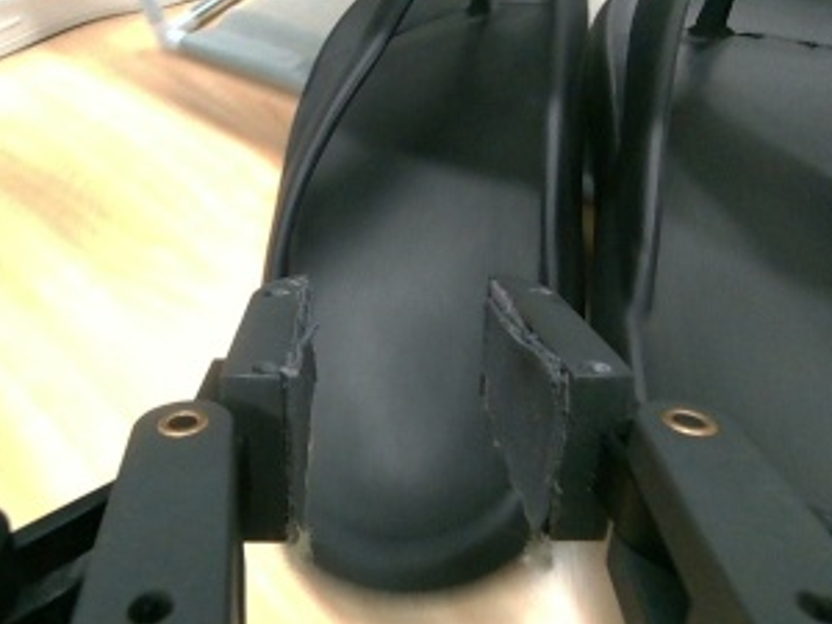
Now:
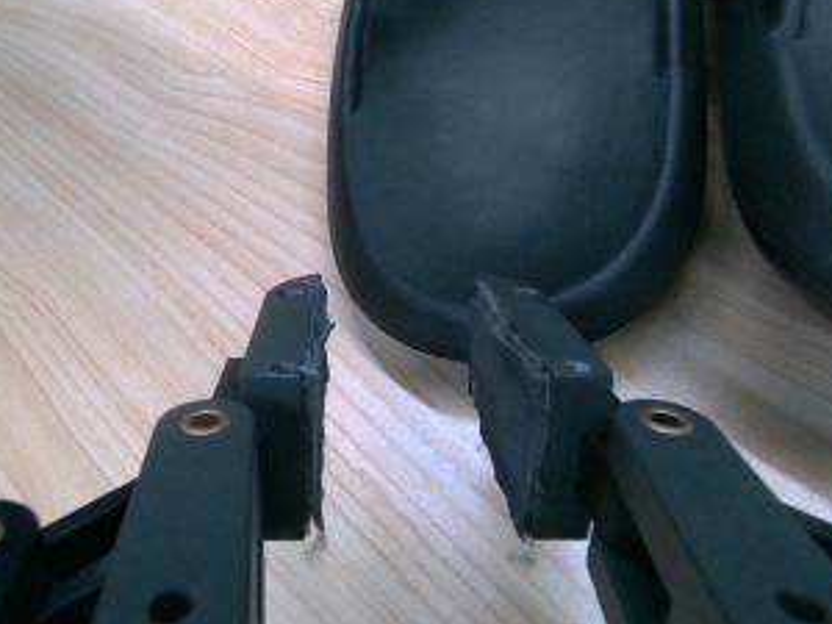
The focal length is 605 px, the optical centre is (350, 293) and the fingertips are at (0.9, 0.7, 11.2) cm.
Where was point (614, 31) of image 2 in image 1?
[505, 251]
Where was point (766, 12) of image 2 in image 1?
[623, 291]
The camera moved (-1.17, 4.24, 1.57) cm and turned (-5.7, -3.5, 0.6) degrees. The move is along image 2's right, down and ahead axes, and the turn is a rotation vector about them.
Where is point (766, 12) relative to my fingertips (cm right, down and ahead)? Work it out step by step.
Match in image 1: (623, 291)
Lens distortion: small
Without the rotation = (623, 291) rotated by (5.7, 3.5, -0.6) degrees = (670, 226)
Disparity in y = 226 - 12 = 214 px
Pixels from centre = 226 - 293 = -67 px
Depth = (focal length * move down - pixels from centre * move ahead) / disparity = (605 * 4.24 - (-67) * 1.57) / 214 = (2565.2 - (-105.19)) / 214 = 2670.39 / 214 = 12.5 cm
Right of the camera = (x - centre x) * depth / focal length = (766 - 350) * 12.5 / 605 = 8.6 cm
Down from the camera = (y - centre y) * depth / focal length = (12 - 293) * 12.5 / 605 = -5.8 cm
From the fingertips = (right, down, depth) - fingertips = (8.6, -5.8, 12.5) - (0.9, 0.7, 11.2) = (7.7, -6.5, 1.3) cm
Between the fingers? no
